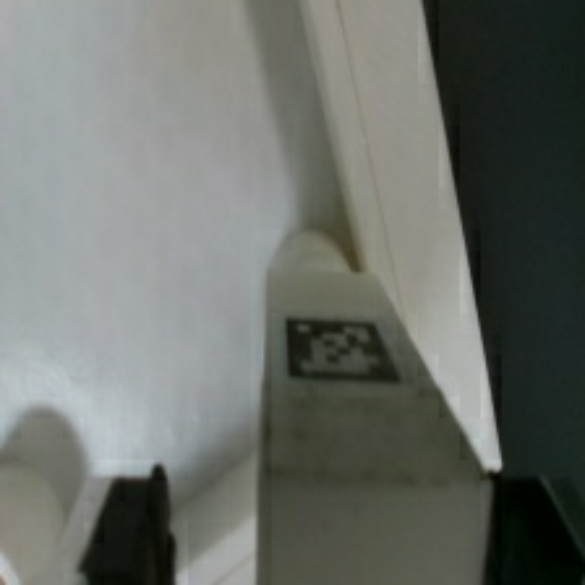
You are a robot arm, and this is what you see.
Between the spot at [171, 487] and the spot at [48, 58], which is at greater depth? The spot at [171, 487].
From this vantage point, how far off is the spot at [84, 366]? No need to be exact. Write numbers in words. One hundred forty millimetres.
farther from camera: the spot at [526, 207] or the spot at [43, 147]? The spot at [526, 207].
I want to know how far the spot at [304, 74] is from the camera. No need to be exact. Write numbers in words. One hundred thirty-three millimetres.
camera to the spot at [346, 236] distance pls
No need to be exact. Write numbers in words. One hundred forty millimetres.
What's the length of the vector from the spot at [43, 147] to the spot at [48, 58]? No need to be exact. Write numbers in words. Fifteen millimetres.
From the spot at [304, 74], how far is the spot at [171, 487]? No need to be exact. Write numbers in words. Ninety-three millimetres.
